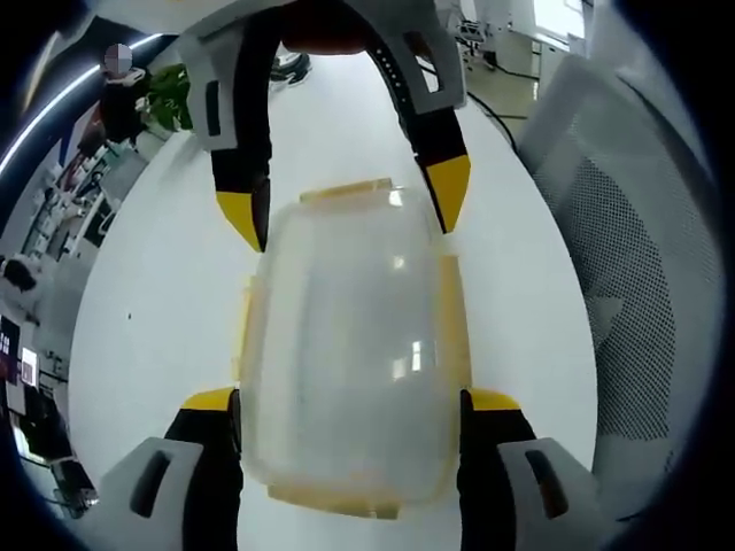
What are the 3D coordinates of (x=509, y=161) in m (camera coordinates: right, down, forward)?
(0.175, -0.139, 0.227)

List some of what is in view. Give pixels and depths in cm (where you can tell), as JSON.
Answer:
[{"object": "white bench", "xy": [161, 310], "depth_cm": 25.5}, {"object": "clear container", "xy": [350, 356]}]

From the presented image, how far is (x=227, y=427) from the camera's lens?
67mm

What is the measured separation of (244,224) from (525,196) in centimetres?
25.3

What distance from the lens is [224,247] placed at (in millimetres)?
268

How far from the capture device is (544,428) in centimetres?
11.5

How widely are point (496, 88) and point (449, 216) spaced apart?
9.710 ft

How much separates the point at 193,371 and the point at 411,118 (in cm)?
28.7

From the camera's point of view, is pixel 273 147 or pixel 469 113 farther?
pixel 273 147

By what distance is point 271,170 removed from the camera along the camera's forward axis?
12.51 inches

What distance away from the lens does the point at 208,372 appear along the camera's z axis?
0.647ft

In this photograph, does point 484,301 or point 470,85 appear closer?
point 484,301

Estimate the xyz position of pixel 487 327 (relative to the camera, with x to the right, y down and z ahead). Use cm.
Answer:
(9.3, 3.7, 16.2)

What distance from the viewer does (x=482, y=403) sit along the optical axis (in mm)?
84

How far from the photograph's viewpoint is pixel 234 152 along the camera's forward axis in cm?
8.5

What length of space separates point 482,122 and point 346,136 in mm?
205

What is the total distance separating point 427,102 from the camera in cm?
7.3

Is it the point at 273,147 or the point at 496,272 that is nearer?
the point at 496,272
